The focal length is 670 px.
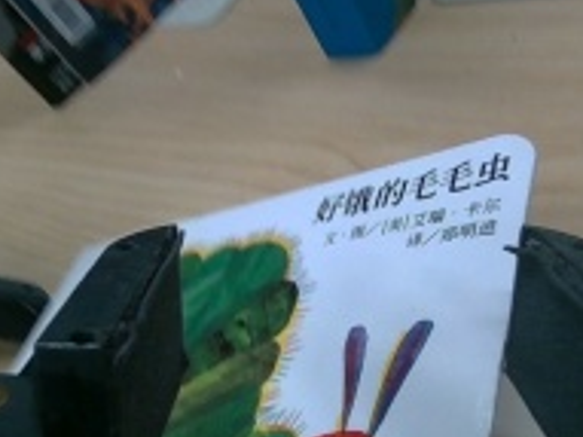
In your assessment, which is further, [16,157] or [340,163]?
[16,157]

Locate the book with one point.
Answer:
(438, 325)

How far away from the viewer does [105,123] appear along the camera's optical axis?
351mm

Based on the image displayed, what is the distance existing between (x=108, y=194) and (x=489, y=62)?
0.173 metres

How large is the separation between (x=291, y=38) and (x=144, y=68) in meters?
0.100

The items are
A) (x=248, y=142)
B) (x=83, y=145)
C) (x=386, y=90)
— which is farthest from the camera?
(x=83, y=145)

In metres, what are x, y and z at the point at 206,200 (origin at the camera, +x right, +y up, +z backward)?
(-0.034, 0.007, -0.263)

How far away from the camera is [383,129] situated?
239mm

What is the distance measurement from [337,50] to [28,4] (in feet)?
0.619

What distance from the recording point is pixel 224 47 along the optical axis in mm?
342

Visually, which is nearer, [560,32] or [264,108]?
[560,32]

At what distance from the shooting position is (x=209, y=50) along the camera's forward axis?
34.6cm

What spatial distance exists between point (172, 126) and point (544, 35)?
167mm

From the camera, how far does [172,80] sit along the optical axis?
1.131 ft

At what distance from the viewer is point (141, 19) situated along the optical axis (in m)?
0.399

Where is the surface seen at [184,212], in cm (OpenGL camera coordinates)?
(-4.3, 0.2, -26.6)

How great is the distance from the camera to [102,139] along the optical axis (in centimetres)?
34.1

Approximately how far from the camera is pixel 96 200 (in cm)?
30.5
